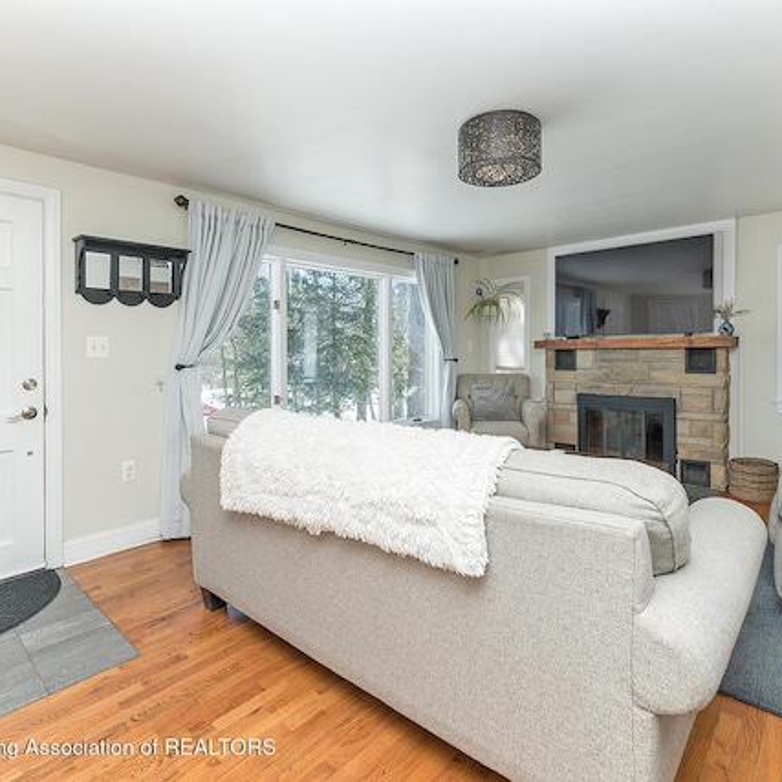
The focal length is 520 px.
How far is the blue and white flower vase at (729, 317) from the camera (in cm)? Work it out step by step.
Opposite edges: (730, 298), (730, 336)
True size ≈ 30.4 cm
Apparent size = 336 - 298 = 38 px
Depth = focal length × true size / apparent size = 520 × 30.4 / 38 = 416.0 cm
